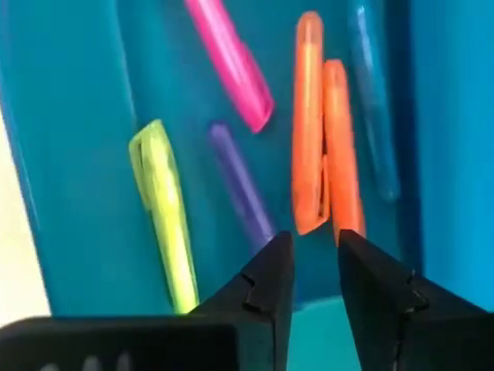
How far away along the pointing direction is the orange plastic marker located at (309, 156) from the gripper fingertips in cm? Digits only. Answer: 3.1
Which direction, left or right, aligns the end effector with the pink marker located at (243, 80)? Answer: left
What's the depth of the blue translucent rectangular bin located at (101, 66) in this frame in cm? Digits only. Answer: 11.4
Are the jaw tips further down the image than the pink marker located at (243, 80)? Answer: yes
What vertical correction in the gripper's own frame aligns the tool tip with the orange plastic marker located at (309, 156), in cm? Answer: up by 2.1
